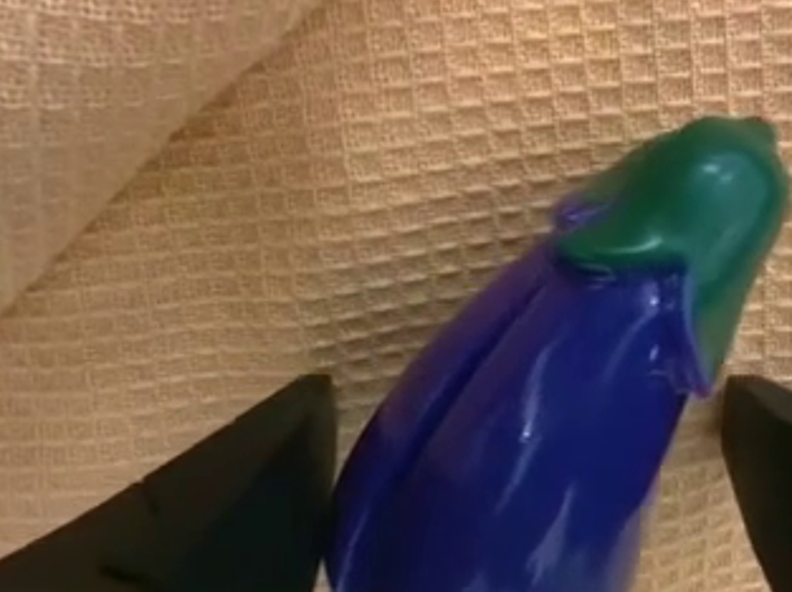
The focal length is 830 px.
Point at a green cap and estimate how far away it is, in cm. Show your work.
Pixel: (702, 206)
Opposite edges: (588, 184), (762, 261)
Size in pixels = sqrt((762 - 588)**2 + (261 - 184)**2) = 190 px
True size ~ 2.1 cm
Distance from the camera = focal length * true size / size in pixels = 830 * 2.1 / 190 = 9.2 cm
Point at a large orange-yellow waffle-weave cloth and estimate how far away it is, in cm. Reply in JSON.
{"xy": [49, 120], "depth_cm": 8.2}
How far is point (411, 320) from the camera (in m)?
0.11
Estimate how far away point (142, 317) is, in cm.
10.9
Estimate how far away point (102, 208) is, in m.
0.10
